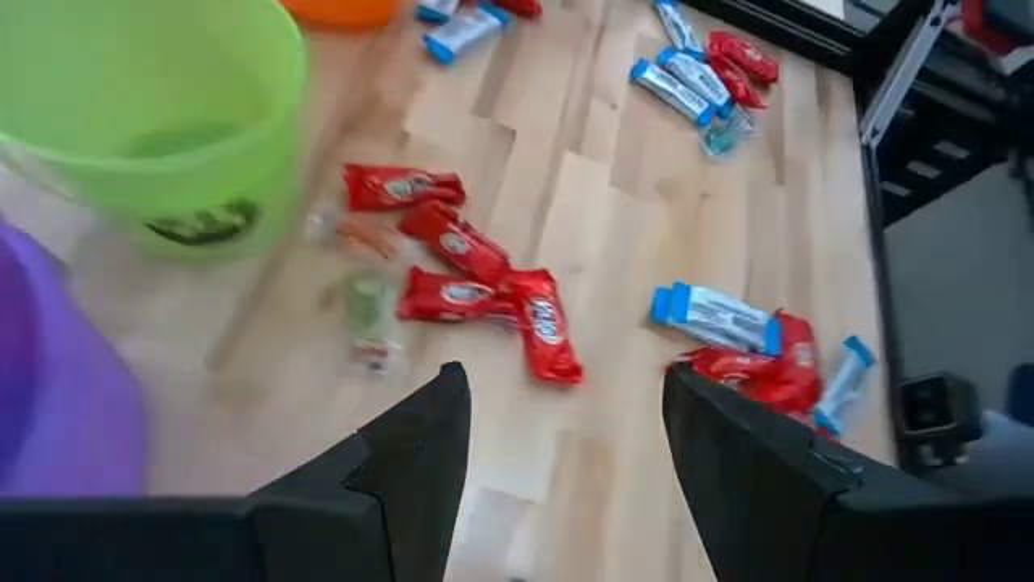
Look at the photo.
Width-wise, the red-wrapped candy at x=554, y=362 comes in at 32 millimeters.
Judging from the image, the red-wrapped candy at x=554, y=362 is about 79 millimeters long.
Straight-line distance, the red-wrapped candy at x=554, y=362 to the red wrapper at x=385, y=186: 171 millimeters.
